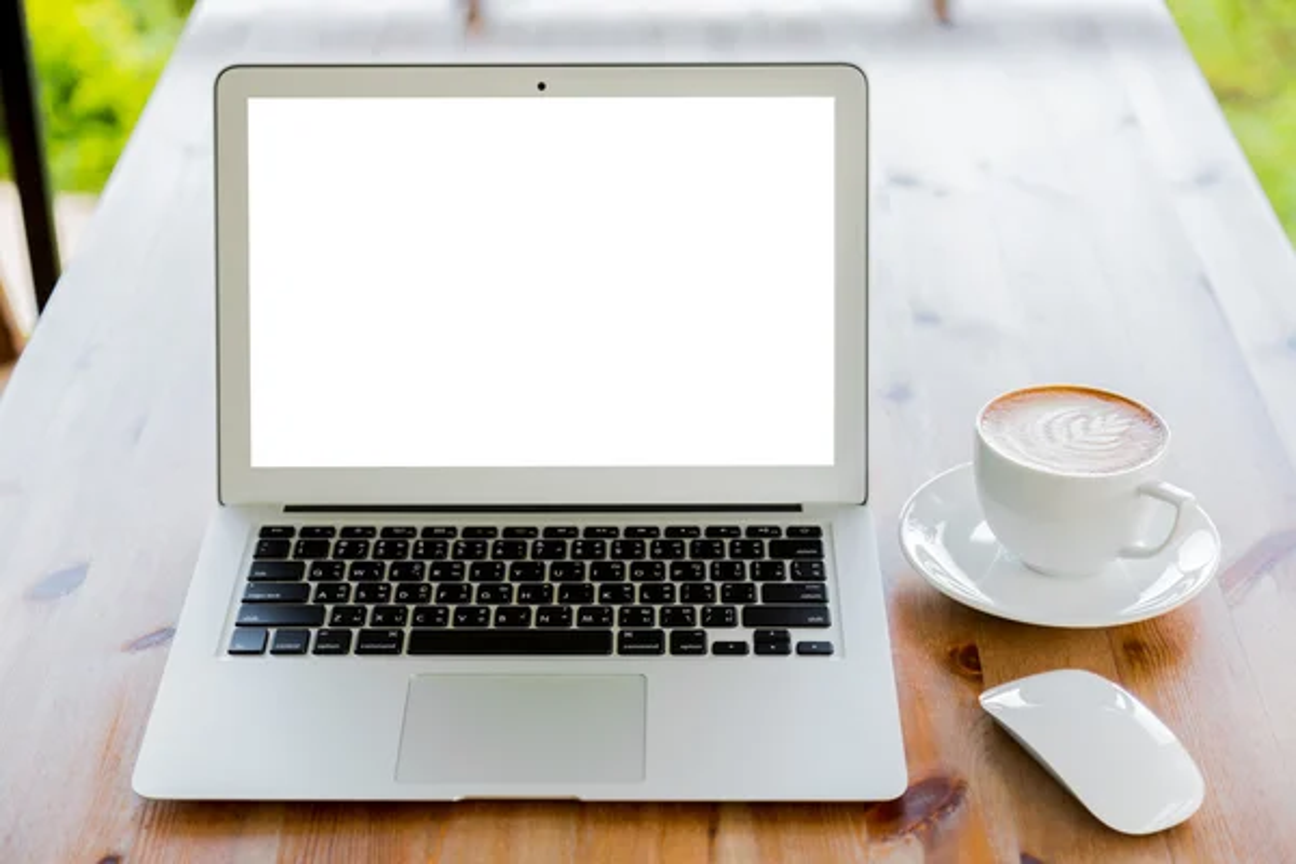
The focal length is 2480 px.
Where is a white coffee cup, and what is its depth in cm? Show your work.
Pixel: (1074, 497)
Edges: (975, 465), (1180, 528)
Size in the image = √((1180 - 975)² + (528 - 465)²) = 214 px
Real size ≈ 9.7 cm
Distance from the camera = focal length × real size / size in the image = 2480 × 9.7 / 214 = 112.4 cm
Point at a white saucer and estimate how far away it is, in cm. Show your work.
Pixel: (1031, 592)
Edges: (901, 541), (1199, 592)
Size in the image = √((1199 - 901)² + (592 - 541)²) = 302 px
Real size ≈ 14.0 cm
Distance from the camera = focal length × real size / size in the image = 2480 × 14.0 / 302 = 115.0 cm
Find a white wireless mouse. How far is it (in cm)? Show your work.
Pixel: (1100, 748)
Edges: (1007, 683), (1195, 811)
Size in the image = √((1195 - 1007)² + (811 - 683)²) = 227 px
Real size ≈ 9.6 cm
Distance from the camera = focal length × real size / size in the image = 2480 × 9.6 / 227 = 104.9 cm
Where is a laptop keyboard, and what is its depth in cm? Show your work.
Pixel: (536, 590)
Edges: (243, 590), (826, 590)
Size in the image = 826 - 243 = 583 px
Real size ≈ 26.7 cm
Distance from the camera = focal length × real size / size in the image = 2480 × 26.7 / 583 = 113.6 cm
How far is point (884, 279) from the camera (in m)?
1.428
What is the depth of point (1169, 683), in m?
1.108
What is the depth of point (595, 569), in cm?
114.7
